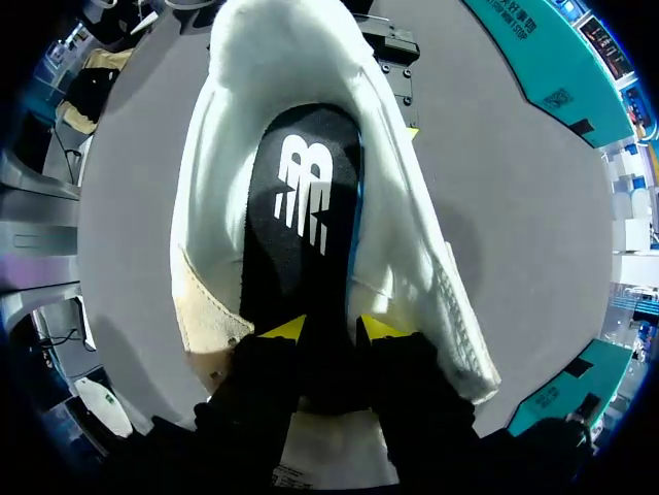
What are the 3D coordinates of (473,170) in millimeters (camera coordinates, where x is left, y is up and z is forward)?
(-114, 55, 148)

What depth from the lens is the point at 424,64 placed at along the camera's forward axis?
0.15 m

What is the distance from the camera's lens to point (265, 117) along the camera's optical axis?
9.9 cm

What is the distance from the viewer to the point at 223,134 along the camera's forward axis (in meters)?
0.08

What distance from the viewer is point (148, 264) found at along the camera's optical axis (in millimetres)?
141

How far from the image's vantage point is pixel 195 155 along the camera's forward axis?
6.2cm

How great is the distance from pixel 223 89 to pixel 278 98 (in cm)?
3.4

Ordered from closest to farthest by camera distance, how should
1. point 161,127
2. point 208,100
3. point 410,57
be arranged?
point 208,100, point 410,57, point 161,127

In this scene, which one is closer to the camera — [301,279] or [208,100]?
[208,100]

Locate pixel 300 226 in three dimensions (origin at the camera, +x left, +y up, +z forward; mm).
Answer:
(17, 6, 108)

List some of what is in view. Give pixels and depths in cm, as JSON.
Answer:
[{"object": "insole", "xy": [304, 237], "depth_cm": 10.8}]

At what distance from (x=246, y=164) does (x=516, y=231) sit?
21.7 cm

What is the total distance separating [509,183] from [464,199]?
0.06m

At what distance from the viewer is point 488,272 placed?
0.478ft

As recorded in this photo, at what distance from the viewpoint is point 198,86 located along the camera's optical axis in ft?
0.48

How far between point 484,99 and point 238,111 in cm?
22.5

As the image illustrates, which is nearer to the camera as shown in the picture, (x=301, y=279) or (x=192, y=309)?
(x=192, y=309)

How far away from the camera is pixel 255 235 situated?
108 millimetres
